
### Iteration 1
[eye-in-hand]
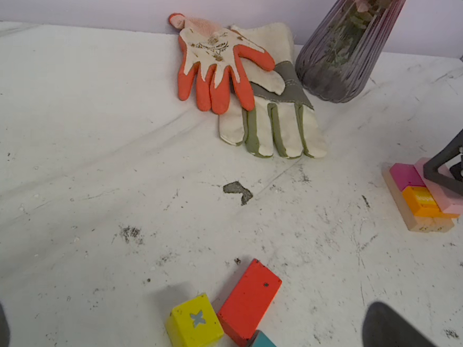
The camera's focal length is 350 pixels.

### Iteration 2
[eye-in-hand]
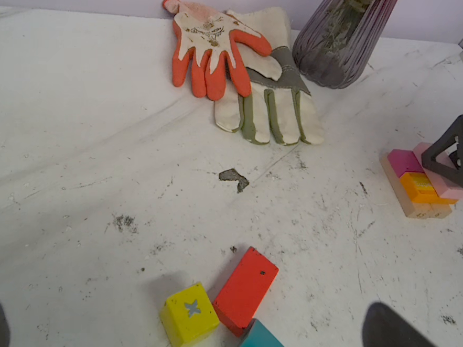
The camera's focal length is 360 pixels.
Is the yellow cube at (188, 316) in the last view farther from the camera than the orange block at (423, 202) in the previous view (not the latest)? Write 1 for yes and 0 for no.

0

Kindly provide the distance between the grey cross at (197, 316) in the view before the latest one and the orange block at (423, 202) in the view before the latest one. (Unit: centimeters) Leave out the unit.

28.4

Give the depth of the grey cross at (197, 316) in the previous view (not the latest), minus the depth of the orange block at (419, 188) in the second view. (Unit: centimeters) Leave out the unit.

-12.6

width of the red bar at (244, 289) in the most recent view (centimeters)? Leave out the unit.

3.0

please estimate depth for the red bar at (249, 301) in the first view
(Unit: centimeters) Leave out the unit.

28.4

